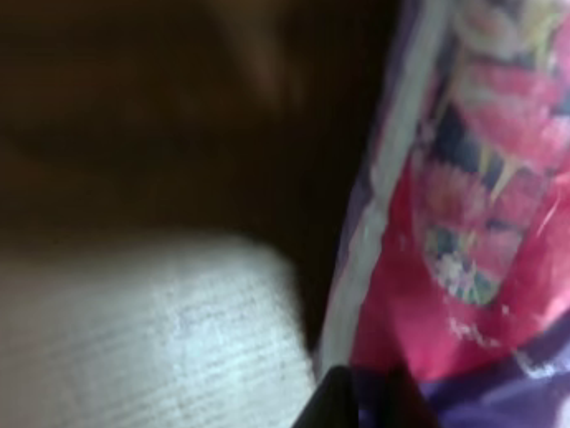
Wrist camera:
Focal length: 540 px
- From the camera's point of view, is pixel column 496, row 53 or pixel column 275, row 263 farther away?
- Pixel column 275, row 263.
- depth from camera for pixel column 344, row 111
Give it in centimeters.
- Approximately 11.4 cm.
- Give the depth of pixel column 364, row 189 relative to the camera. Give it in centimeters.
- Approximately 11.6 cm.
